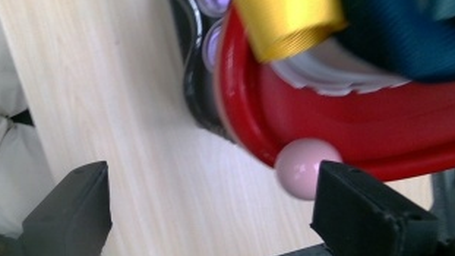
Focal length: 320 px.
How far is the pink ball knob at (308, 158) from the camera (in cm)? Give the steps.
Real size ≈ 3.1 cm
Edges: (286, 190), (322, 140)
Apparent size = √((322 − 286)² + (190 − 140)²) = 62 px
Distance from the camera = focal length × real size ÷ apparent size = 320 × 3.1 ÷ 62 = 16.0 cm
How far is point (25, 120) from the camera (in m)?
0.633
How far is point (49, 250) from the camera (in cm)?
6.8
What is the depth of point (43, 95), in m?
0.462
